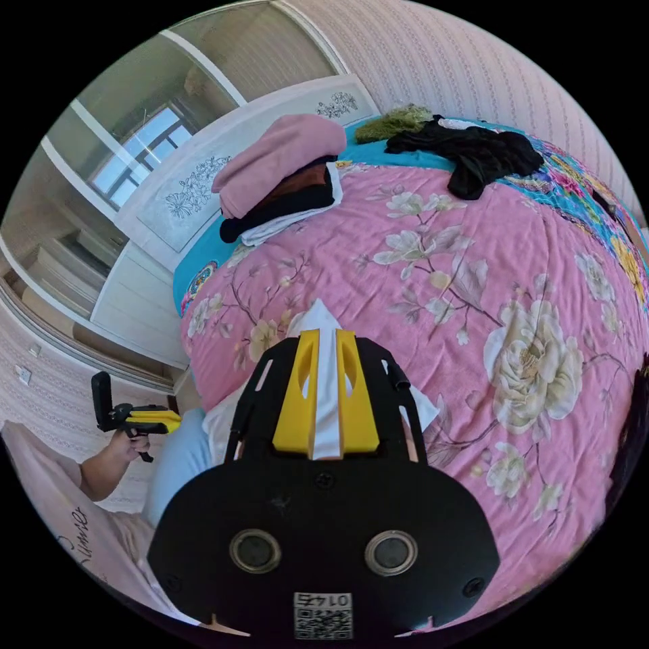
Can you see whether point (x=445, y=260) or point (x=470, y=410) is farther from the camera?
Point (x=445, y=260)
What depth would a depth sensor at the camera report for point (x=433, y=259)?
8.9 inches
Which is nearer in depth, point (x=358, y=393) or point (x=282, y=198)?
Point (x=358, y=393)
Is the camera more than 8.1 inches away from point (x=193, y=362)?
Yes
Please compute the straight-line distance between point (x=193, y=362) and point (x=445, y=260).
20.1 inches
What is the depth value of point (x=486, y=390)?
5.8 inches
